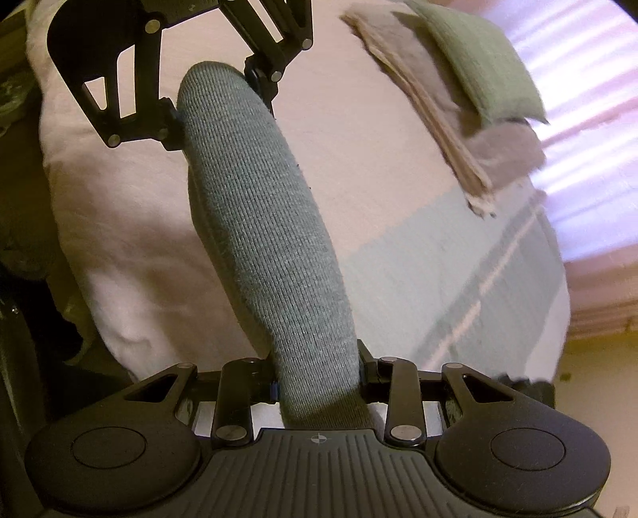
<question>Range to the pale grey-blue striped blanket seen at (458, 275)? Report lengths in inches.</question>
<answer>That's 26.7 inches.</answer>
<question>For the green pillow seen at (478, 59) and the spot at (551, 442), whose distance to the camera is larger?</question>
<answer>That's the green pillow seen at (478, 59).</answer>
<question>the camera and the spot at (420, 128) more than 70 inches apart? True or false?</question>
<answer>false</answer>
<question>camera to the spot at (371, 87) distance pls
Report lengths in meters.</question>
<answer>Somewhere near 0.664 meters.</answer>
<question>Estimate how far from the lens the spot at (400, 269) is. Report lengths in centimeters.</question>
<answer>Estimated at 59.3 centimeters.</answer>
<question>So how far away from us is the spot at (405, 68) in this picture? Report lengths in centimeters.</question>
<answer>It's roughly 67.1 centimeters from the lens.</answer>
